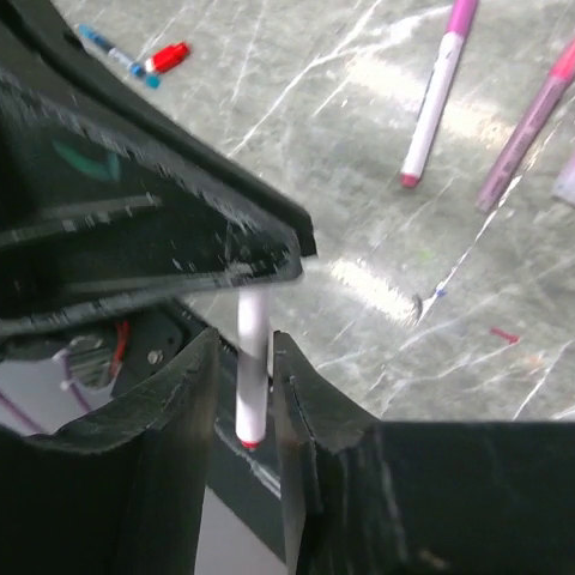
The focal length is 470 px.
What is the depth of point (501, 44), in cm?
27.8
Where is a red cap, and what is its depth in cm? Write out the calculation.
Pixel: (173, 54)
Endpoints: (149, 69), (188, 46)
Apparent size = √((188 - 149)² + (69 - 46)²) = 45 px
Physical size ≈ 4.0 cm
Depth = focal length · physical size / apparent size = 470 · 4.0 / 45 = 41.8 cm
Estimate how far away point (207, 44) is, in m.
0.38
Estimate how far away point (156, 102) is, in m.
0.41
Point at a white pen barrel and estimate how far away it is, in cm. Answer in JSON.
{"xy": [255, 298], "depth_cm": 14.1}
